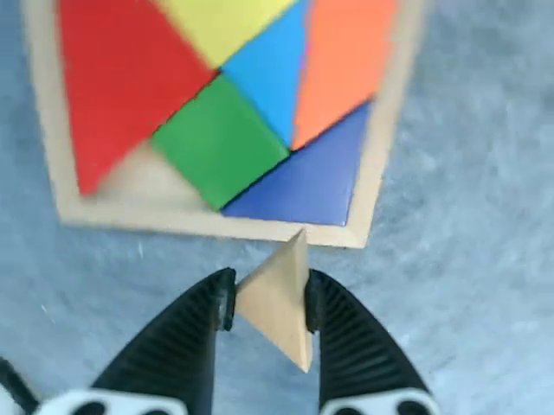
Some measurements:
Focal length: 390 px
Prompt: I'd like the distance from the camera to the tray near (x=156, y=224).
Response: 15.2 centimeters.

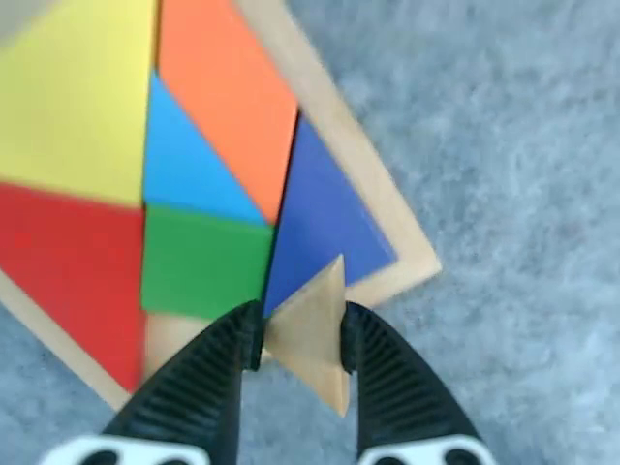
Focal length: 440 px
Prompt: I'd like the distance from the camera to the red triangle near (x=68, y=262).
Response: 12.7 centimeters.

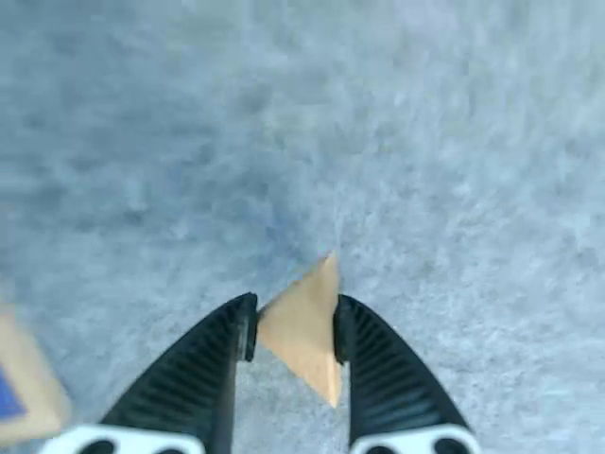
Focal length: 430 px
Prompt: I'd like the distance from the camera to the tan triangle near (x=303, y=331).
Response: 11.9 centimeters.

